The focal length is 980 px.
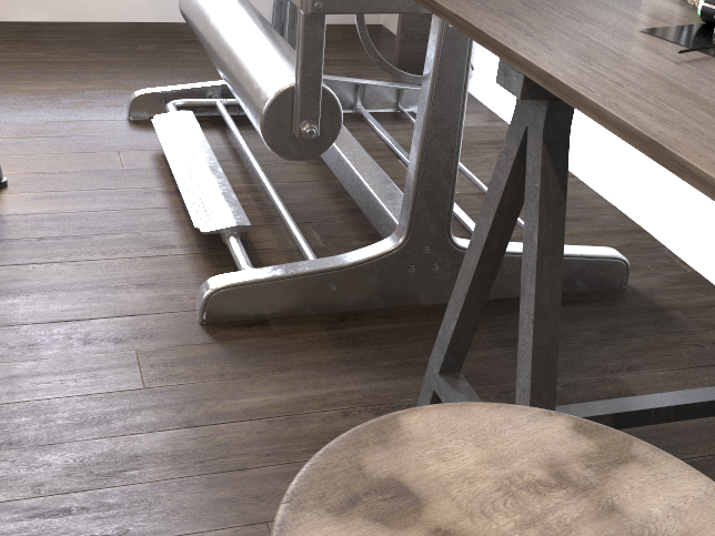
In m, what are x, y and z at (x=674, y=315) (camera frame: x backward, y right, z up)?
(-1.92, 0.61, -0.09)

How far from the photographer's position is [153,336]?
1.67 meters

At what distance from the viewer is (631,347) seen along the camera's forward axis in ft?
5.88

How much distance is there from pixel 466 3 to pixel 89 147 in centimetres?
145

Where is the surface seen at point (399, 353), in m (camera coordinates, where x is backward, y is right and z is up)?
(-1.70, 0.07, -0.15)

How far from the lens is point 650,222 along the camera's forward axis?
224 cm

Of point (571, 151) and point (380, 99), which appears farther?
point (380, 99)

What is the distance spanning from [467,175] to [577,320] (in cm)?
66

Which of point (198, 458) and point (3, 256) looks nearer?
point (198, 458)

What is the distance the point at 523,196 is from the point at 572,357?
69cm

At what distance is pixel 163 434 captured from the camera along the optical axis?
4.74 ft

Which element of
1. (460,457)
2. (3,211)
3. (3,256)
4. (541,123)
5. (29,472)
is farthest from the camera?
(3,211)

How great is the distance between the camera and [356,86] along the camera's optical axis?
276 cm

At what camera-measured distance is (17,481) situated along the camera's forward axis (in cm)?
133

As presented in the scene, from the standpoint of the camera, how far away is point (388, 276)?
180 cm

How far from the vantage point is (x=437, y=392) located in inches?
51.9

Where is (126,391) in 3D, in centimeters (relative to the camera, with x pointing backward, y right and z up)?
(-153, -36, -19)

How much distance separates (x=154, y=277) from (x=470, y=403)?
4.09 feet

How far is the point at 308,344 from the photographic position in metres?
1.69

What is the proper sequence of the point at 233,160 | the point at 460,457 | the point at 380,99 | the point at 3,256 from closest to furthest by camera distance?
the point at 460,457
the point at 3,256
the point at 233,160
the point at 380,99

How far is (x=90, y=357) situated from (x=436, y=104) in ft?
2.33

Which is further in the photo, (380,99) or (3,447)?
(380,99)

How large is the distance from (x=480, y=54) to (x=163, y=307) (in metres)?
1.59
